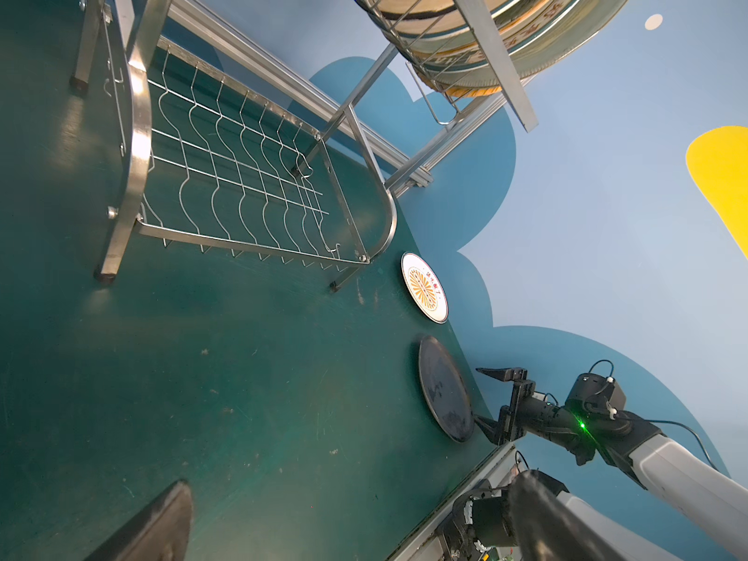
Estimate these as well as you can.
The forward offset of the dish rack at x=138, y=145 from the gripper's fingertips along the gripper's pointing direction is 162 millimetres.
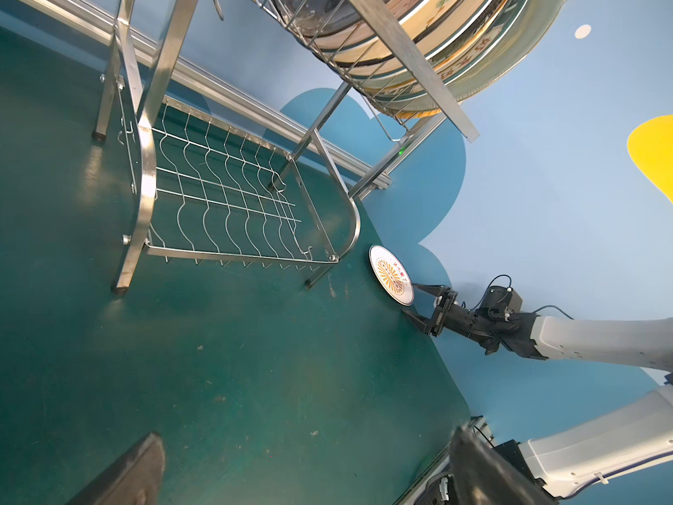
The forward offset of the steel dish rack at x=145, y=175 from the gripper's fingertips along the gripper's pointing direction is 172 millimetres.
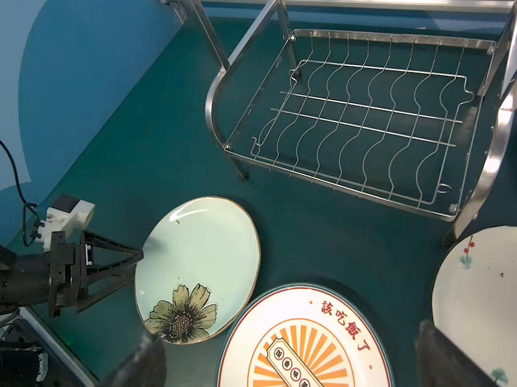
The forward offset of the sunburst plate at x=306, y=370 from the gripper's fingertips along the gripper's pointing direction is 135 millimetres.
